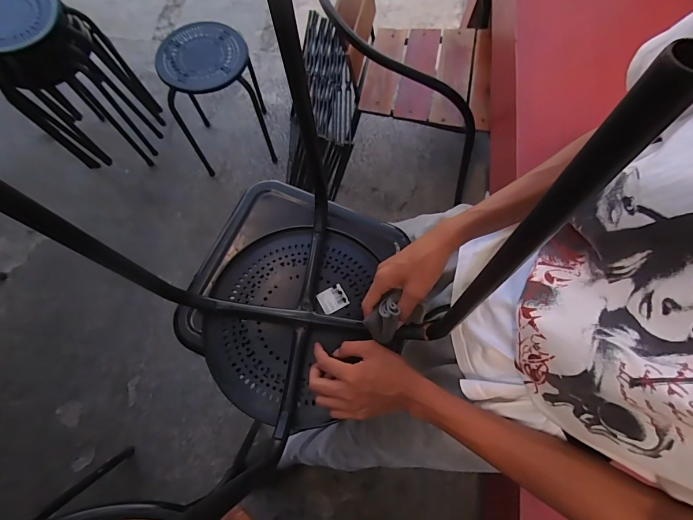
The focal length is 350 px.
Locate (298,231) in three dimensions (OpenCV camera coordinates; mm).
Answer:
(-75, -44, 552)

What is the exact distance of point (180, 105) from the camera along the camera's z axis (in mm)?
1438

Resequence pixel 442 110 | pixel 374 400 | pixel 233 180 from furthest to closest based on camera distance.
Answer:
1. pixel 233 180
2. pixel 442 110
3. pixel 374 400

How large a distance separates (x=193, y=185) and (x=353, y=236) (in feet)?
3.588

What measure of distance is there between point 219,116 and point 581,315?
5.260 feet

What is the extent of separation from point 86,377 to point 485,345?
1.310 metres

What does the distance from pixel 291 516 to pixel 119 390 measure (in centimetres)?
69.5

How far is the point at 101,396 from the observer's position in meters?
1.157

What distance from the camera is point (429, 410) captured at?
1.395 feet

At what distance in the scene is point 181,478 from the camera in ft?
3.575

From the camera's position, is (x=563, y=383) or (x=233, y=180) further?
(x=233, y=180)

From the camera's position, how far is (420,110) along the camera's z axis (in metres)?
1.034

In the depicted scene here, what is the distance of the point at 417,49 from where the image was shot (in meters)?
1.189

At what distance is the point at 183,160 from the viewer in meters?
1.469

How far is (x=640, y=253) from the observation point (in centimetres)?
27.0

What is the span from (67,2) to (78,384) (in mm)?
2212

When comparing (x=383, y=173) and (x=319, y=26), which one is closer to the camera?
(x=319, y=26)

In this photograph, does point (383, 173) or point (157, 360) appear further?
point (383, 173)

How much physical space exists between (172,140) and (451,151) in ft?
3.797

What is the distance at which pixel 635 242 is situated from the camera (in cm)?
27.0

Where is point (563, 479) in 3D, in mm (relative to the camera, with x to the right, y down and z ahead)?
(204, 206, 328)

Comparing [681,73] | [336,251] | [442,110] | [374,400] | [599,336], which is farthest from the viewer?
[442,110]

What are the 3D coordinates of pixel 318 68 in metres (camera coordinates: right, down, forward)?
(-0.110, -0.752, 1.373)
